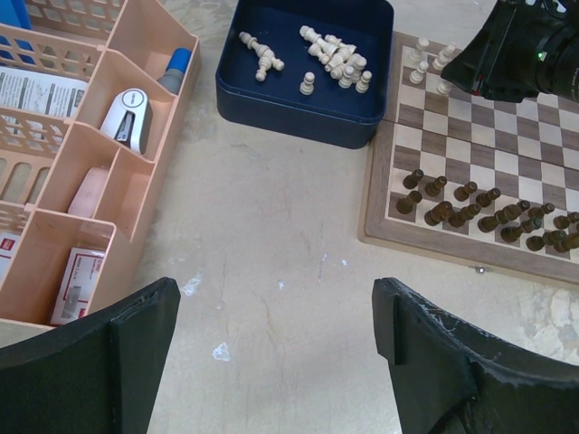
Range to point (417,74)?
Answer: 18.6 in
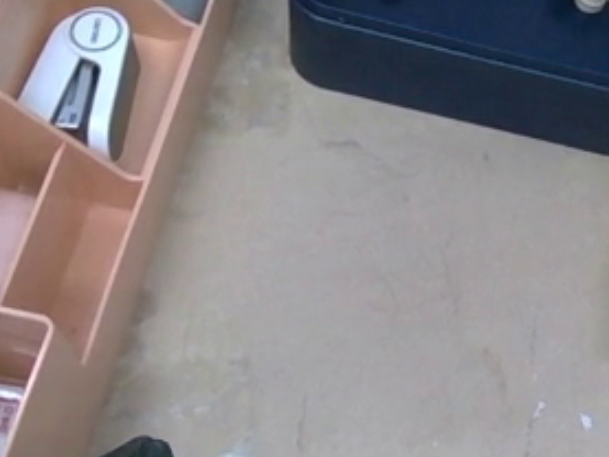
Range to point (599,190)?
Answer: 17.7 in
